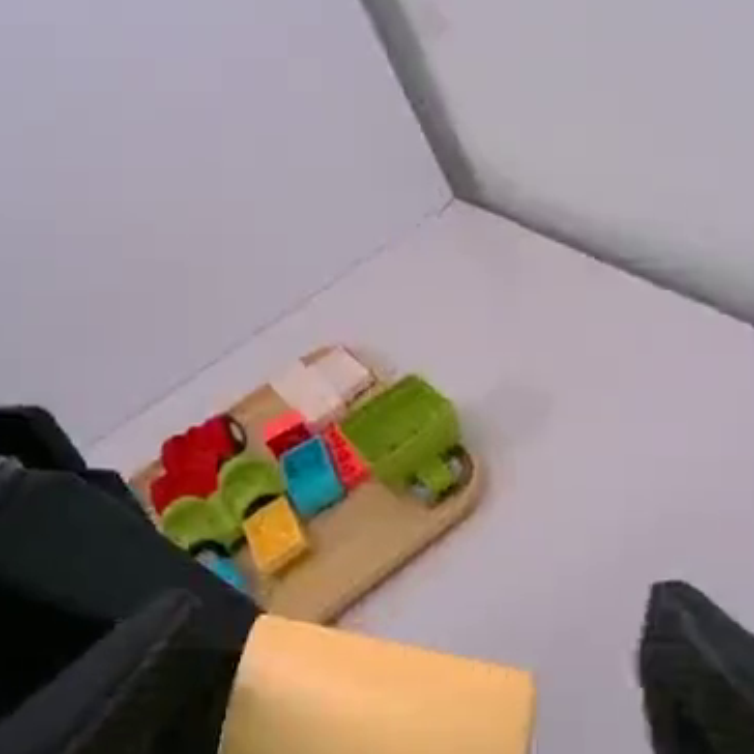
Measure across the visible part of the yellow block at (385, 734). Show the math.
Physical span ≈ 3.2 cm
Edge pixels: (227, 715), (531, 752)
Span in pixels = sqrt((531 - 227)^2 + (752 - 715)^2) = 306 px
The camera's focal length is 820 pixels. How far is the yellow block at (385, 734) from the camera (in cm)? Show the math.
Depth = focal length * physical span / span in pixels = 820 * 3.2 / 306 = 8.6 cm
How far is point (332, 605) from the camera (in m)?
0.465
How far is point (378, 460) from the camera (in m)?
0.495
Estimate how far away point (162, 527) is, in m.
0.563
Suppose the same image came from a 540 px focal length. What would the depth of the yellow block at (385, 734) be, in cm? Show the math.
Depth = focal length * physical span / span in pixels = 540 * 3.2 / 306 = 5.6 cm
